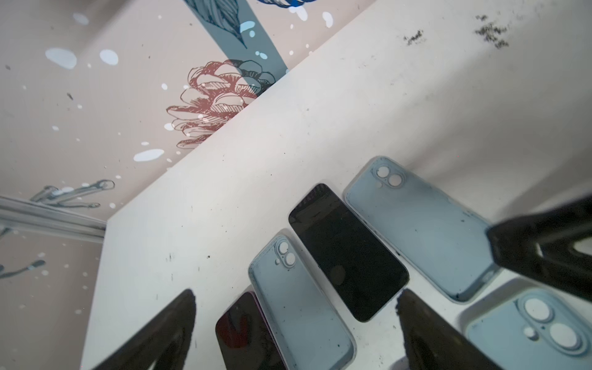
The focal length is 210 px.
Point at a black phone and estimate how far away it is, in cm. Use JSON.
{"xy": [349, 250], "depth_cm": 24.3}
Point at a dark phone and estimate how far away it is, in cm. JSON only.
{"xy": [244, 330], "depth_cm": 25.9}
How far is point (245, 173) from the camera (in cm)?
38.0
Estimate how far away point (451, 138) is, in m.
0.243
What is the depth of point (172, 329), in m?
0.078
